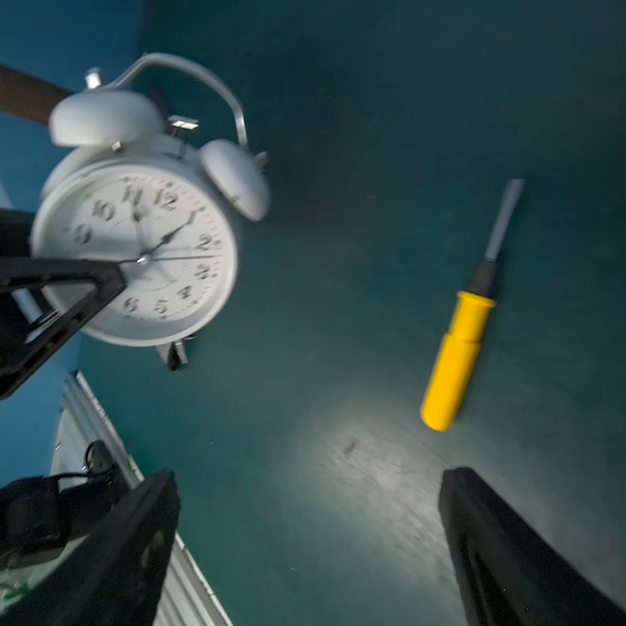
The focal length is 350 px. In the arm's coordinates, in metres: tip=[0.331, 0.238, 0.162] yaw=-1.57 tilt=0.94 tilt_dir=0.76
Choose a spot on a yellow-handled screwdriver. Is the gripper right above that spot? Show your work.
Yellow-handled screwdriver: pixel (459, 348)
Spot straight below the gripper: (486, 423)
Gap right in the picture ≈ -0.006 m
Gap up in the picture ≈ 0.041 m
Picture right, in the arm's axes = (cos(yaw), sin(yaw)) = (cos(-1.57), sin(-1.57)) = (0.001, -1.000)
Picture up, in the arm's axes = (-sin(yaw), cos(yaw)) = (1.000, 0.001)
Move = gap right × picture right + gap up × picture up = -0.006 × (0.001, -1.000) + 0.041 × (1.000, 0.001) = (0.041, 0.006) m
New position = tip + move = (0.331, 0.238) + (0.041, 0.006) = (0.372, 0.244) m
Distance to move = √(0.041² + 0.006²) = 0.041 m
Lined up (within 0.02 m)? 0.041 ≥ 0.02, so no
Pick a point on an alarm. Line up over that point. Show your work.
Alarm: pixel (139, 196)
Spot straight below the gripper: (486, 423)
Gap right in the picture ≈ -0.119 m
Gap up in the picture ≈ 0.116 m
Picture right, in the arm's axes = (cos(yaw), sin(yaw)) = (cos(-1.57), sin(-1.57)) = (0.001, -1.000)
Picture up, in the arm's axes = (-sin(yaw), cos(yaw)) = (1.000, 0.001)
Move = gap right × picture right + gap up × picture up = -0.119 × (0.001, -1.000) + 0.116 × (1.000, 0.001) = (0.116, 0.119) m
New position = tip + move = (0.331, 0.238) + (0.116, 0.119) = (0.447, 0.357) m
Distance to move = √(0.116² + 0.119²) = 0.166 m
Lined up before moving (within 0.02 m)? 0.166 ≥ 0.02, so no
